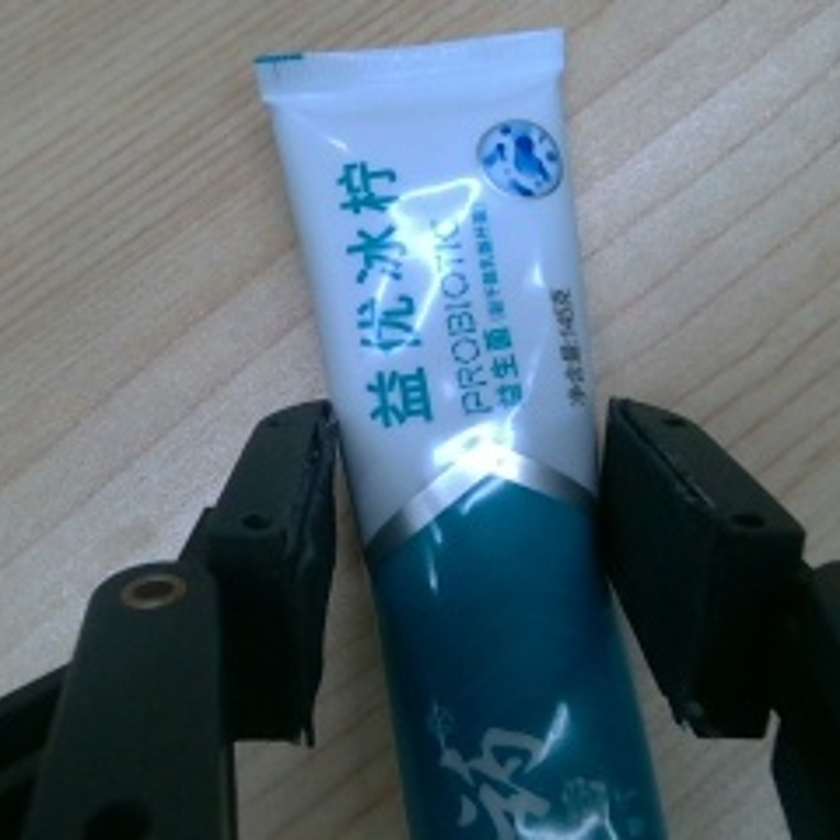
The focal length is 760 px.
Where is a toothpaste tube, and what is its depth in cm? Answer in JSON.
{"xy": [414, 127], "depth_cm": 9.3}
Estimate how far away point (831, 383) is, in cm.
11.5
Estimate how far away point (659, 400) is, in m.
0.12
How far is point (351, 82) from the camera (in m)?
0.10
